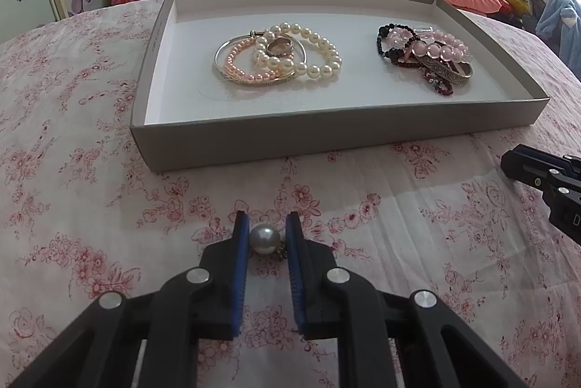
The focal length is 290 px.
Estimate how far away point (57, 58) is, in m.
0.226
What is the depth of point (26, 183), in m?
0.134
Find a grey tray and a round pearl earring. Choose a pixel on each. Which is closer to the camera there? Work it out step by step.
Grey tray: pixel (339, 132), depth ≈ 14.1 cm
Round pearl earring: pixel (264, 236), depth ≈ 11.6 cm
Comparison: 11.6 < 14.1
Closer to the camera: round pearl earring
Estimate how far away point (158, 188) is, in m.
0.139
